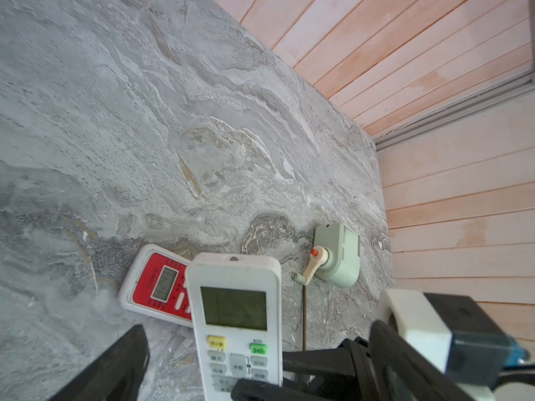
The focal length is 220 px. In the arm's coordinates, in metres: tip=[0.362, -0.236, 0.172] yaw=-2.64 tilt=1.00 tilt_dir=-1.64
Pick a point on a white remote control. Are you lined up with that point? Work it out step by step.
White remote control: pixel (233, 284)
Spot straight below the gripper: (199, 323)
Error right in the image ≈ 0.005 m
Error up in the image ≈ 0.020 m
Image right, in the arm's axes = (cos(yaw), sin(yaw)) = (cos(-2.64), sin(-2.64)) = (-0.877, -0.481)
Image up, in the arm's axes = (-sin(yaw), cos(yaw)) = (0.481, -0.877)
Move = error right * image right + error up * image up = 0.005 * (-0.877, -0.481) + 0.020 * (0.481, -0.877) = (0.005, -0.020) m
New position = tip + move = (0.362, -0.236) + (0.005, -0.020) = (0.367, -0.256) m
Length of the move = sqrt(0.005^2 + (-0.020)^2) = 0.021 m
Lined up (within 0.02 m)? 0.021 >= 0.02, so no
